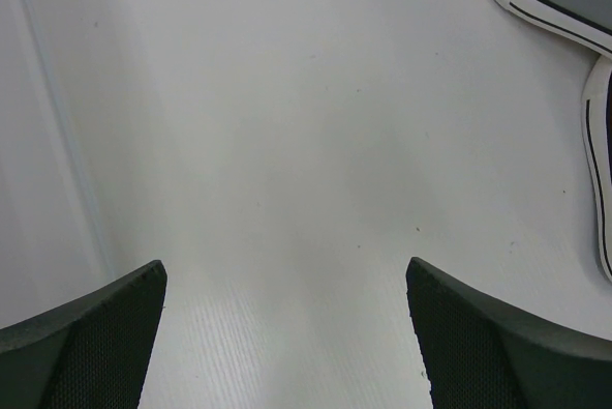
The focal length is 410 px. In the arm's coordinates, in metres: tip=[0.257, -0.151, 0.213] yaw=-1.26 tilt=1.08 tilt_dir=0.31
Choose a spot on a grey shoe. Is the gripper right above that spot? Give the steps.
Grey shoe: pixel (567, 0)
Going straight down, the gripper lands at: (286, 285)
Offset right in the picture ≈ 0.236 m
Offset up in the picture ≈ 0.232 m
Picture right, in the arm's axes = (cos(yaw), sin(yaw)) = (cos(-1.26), sin(-1.26)) = (0.306, -0.952)
Picture up, in the arm's axes = (-sin(yaw), cos(yaw)) = (0.952, 0.306)
Move = offset right × picture right + offset up × picture up = 0.236 × (0.306, -0.952) + 0.232 × (0.952, 0.306) = (0.293, -0.154) m
New position = tip + move = (0.257, -0.151) + (0.293, -0.154) = (0.550, -0.305) m
Distance to move = √(0.293² + (-0.154)²) = 0.331 m
Lined up (within 0.02 m)? 0.331 ≥ 0.02, so no
